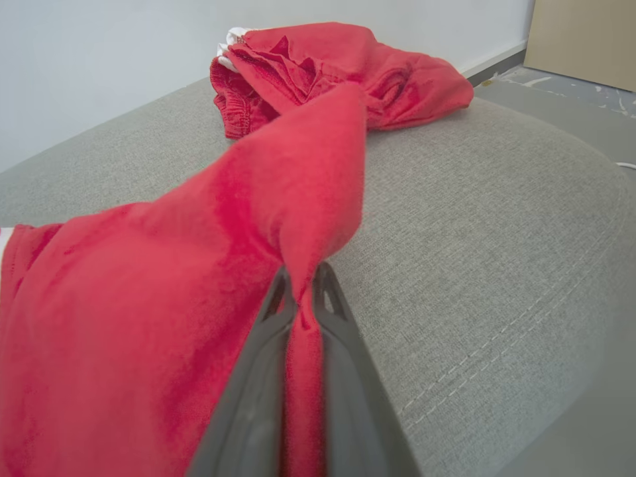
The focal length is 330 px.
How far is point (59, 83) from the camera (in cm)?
50.4
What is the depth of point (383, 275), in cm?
17.3
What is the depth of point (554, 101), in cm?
76.5
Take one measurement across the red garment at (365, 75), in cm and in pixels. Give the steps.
Actual size ≈ 19.5 cm
Endpoints: (212, 84), (456, 70)
Size in the image = sqrt((456 - 212)^2 + (84 - 70)^2) = 244 px
